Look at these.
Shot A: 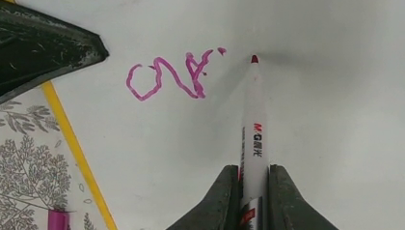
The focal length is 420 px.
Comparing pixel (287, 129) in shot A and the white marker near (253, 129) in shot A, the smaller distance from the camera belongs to the white marker near (253, 129) in shot A.
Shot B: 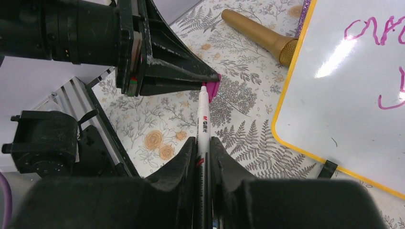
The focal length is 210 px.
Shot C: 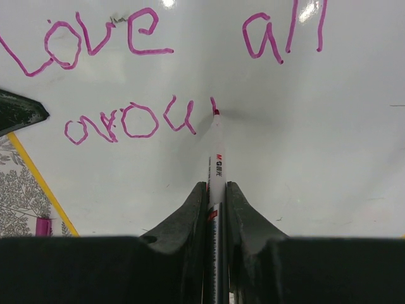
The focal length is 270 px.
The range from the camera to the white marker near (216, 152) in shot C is 6.0 in.
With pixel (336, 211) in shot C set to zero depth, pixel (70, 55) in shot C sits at -3.0 in.
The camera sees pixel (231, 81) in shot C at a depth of 6.6 in.
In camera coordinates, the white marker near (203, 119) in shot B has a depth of 5.9 in.
